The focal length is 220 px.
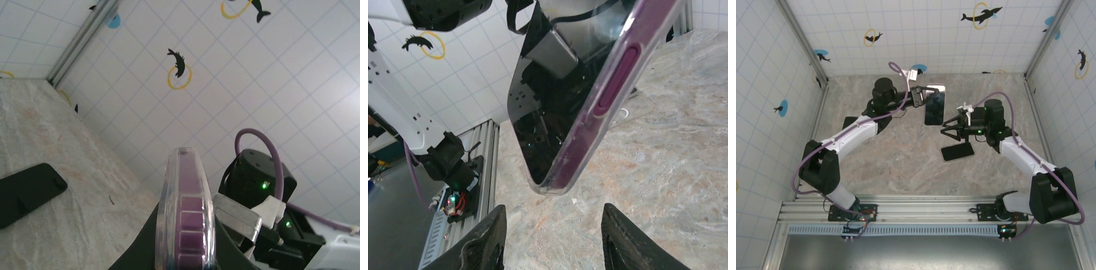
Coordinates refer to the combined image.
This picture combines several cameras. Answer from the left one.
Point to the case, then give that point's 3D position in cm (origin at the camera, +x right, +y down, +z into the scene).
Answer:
[186, 213], at (0.2, 2.3, 6.4)

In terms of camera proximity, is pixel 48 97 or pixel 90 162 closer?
pixel 90 162

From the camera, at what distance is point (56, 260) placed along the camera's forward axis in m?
0.36

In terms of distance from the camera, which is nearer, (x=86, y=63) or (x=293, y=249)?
(x=293, y=249)

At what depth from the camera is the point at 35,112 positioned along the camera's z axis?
0.54m

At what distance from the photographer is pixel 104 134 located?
2.441 feet

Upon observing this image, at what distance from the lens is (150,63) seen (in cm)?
65.7

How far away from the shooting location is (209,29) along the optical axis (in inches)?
23.67

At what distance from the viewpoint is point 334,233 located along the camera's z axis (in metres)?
0.30

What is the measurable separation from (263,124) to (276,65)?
163mm

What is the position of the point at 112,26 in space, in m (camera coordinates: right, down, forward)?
(-0.199, -0.326, 0.653)

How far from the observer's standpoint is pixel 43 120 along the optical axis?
0.55 m

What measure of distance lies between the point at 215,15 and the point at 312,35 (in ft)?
0.83

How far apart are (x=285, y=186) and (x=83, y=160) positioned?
0.47m

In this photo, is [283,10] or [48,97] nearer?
[283,10]

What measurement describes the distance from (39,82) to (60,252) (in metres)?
0.49

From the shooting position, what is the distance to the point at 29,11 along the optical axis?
0.48 metres

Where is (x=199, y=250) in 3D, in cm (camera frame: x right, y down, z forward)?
(0.6, 3.1, 6.0)
